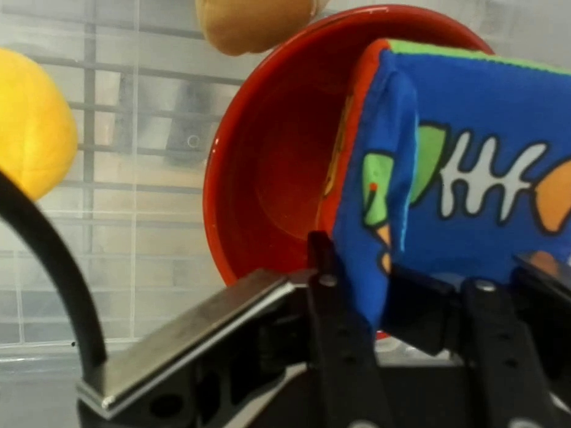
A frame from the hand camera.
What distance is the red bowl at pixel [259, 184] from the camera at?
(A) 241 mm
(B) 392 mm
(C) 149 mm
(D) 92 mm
(A)
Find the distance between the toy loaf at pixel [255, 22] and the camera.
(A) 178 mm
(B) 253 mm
(A)
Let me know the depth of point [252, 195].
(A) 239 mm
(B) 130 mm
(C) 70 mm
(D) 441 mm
(A)
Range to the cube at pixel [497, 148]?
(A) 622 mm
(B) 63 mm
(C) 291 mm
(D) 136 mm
(D)
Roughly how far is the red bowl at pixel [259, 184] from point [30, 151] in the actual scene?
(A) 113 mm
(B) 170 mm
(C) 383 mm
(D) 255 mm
(A)
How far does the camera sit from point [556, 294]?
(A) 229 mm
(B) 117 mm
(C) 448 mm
(B)
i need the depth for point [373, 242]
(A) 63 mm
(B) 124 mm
(B)
